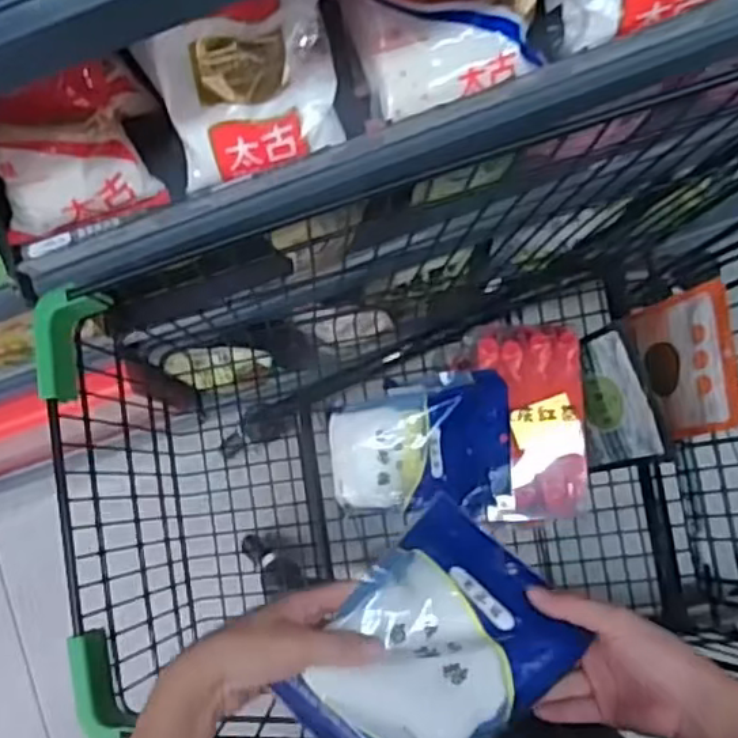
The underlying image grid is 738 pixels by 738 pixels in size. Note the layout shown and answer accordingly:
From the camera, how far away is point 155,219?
0.63 metres

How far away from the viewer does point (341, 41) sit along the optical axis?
63.5cm

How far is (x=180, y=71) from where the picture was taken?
0.58m

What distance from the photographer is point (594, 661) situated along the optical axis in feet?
1.76

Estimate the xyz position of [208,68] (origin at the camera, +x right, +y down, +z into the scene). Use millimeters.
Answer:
(-115, -206, 582)

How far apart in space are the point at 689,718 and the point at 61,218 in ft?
1.78

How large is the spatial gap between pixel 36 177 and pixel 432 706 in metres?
0.46

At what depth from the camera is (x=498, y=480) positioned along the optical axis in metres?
0.79

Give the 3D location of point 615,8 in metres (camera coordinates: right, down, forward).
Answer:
(0.166, -0.245, 0.610)

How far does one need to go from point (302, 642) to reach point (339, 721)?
49mm

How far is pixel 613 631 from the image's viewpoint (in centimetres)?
50.9

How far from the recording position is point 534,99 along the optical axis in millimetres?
657

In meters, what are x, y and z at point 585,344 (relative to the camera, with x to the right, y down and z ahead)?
(0.207, -0.019, 0.836)

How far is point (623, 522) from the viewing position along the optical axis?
914 millimetres

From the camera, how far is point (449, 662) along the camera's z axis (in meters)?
0.48
